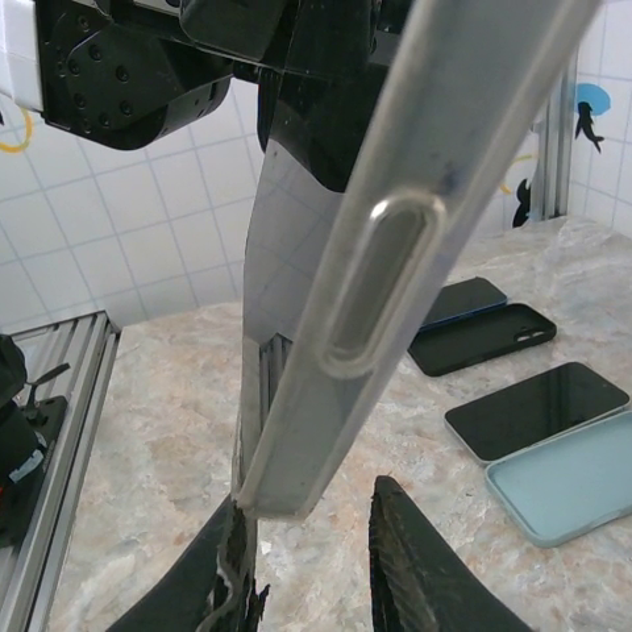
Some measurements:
**Question:** Does reaching the phone case at [587, 477] mean moving the hand left or right?
[A] right
[B] left
**Answer:** [A]

**Question:** please estimate depth for the phone case at [587, 477]
[A] 32 inches
[B] 15 inches
**Answer:** [B]

